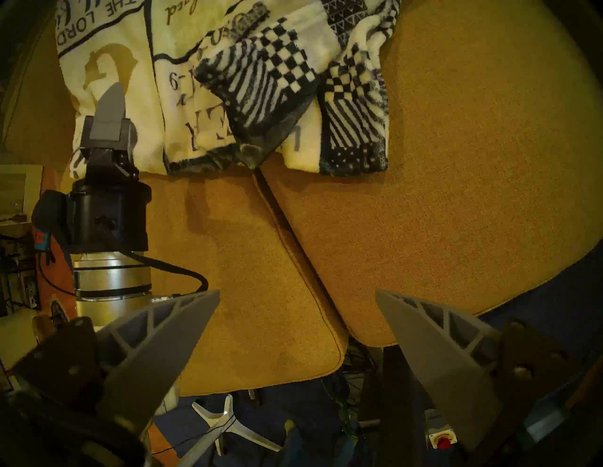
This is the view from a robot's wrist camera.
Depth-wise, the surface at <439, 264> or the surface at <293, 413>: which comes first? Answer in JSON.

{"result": "surface at <439, 264>"}

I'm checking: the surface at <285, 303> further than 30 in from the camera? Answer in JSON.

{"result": false}

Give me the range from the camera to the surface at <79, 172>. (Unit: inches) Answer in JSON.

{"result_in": 14}

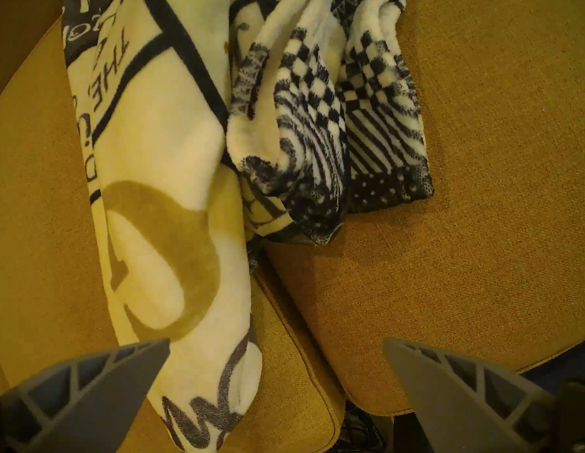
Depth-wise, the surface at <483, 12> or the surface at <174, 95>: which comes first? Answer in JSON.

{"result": "surface at <174, 95>"}

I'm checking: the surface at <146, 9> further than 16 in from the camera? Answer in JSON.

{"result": false}

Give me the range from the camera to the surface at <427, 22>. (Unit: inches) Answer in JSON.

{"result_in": 9}

